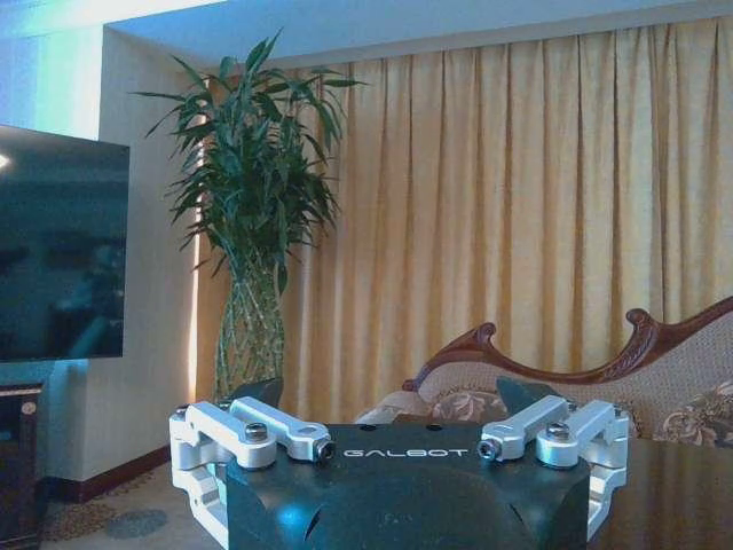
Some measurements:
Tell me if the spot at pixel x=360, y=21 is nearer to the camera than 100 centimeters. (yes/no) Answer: no
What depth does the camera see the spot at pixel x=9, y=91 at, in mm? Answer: 2343 millimeters
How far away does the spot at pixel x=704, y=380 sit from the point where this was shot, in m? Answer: 1.546 meters
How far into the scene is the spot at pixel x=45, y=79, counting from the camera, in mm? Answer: 2278 millimeters
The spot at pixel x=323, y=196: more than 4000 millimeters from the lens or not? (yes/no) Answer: no
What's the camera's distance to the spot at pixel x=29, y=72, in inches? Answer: 90.9 inches
